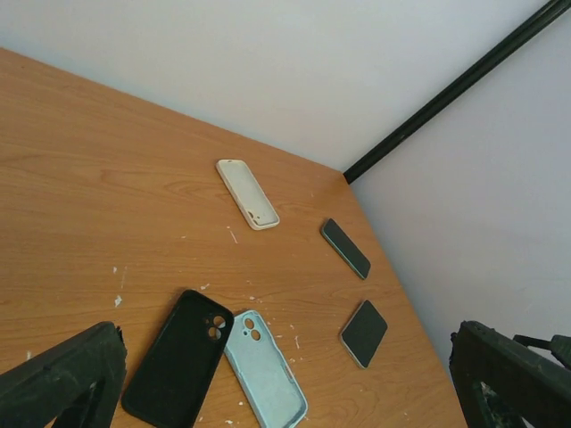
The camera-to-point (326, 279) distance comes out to 67.0 cm.
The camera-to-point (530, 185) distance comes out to 73.4 cm.
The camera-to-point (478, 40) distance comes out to 76.9 cm.
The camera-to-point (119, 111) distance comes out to 55.4 cm.
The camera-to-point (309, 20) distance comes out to 59.6 cm.
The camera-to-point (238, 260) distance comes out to 54.2 cm.
